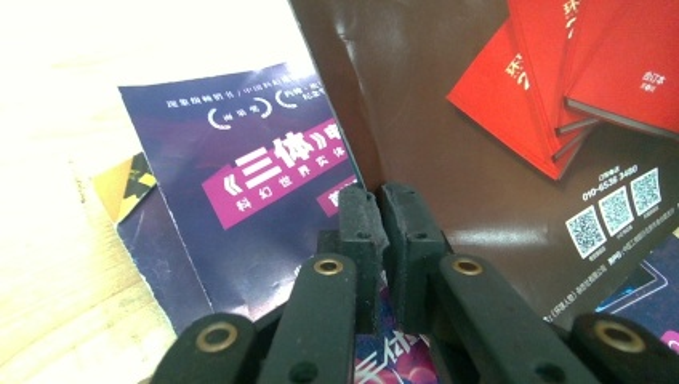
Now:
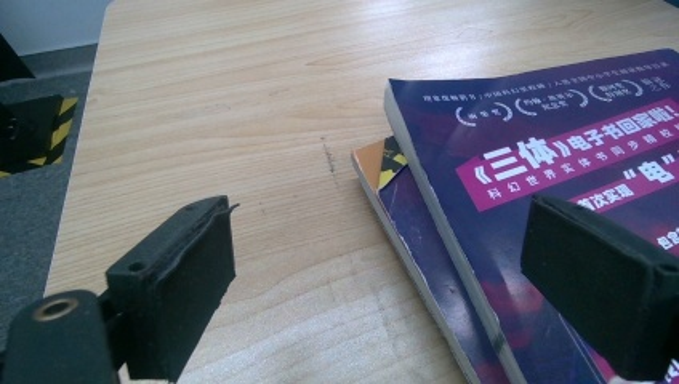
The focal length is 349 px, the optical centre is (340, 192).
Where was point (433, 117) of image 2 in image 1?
[178, 126]
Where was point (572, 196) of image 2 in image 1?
[324, 190]
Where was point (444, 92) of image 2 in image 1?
[194, 93]
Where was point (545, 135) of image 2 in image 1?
[303, 127]
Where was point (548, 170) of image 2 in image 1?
[303, 166]
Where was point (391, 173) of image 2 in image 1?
[135, 199]
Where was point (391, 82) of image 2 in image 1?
[121, 90]
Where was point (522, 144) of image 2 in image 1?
[279, 142]
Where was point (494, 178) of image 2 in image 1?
[244, 186]
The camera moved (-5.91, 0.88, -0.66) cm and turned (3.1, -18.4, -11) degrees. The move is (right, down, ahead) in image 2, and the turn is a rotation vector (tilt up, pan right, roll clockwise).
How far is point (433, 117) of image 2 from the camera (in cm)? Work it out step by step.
Match in image 1: (178, 126)
Lens distortion: small
Corrected for the turn = (178, 126) rotated by (-3.1, 18.4, 11) degrees = (313, 133)
Parallax in x = 313 - 433 = -120 px
Pixels from centre = 313 - 340 = -27 px
Depth = (focal length * move right - pixels from centre * move ahead) / parallax = (349 * (-5.91) - (-27) * (-0.66)) / (-120) = (-2062.59 - 17.82) / (-120) = -2080.41 / (-120) = 17.3 cm
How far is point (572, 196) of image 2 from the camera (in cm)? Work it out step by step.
Match in image 1: (324, 190)
Lens distortion: small
Corrected for the turn = (324, 190) rotated by (-3.1, 18.4, 11) degrees = (437, 217)
Parallax in x = 437 - 572 = -135 px
Pixels from centre = 437 - 340 = 97 px
Depth = (focal length * move right - pixels from centre * move ahead) / parallax = (349 * (-5.91) - 97 * (-0.66)) / (-135) = (-2062.59 - (-64.02)) / (-135) = -1998.57 / (-135) = 14.8 cm
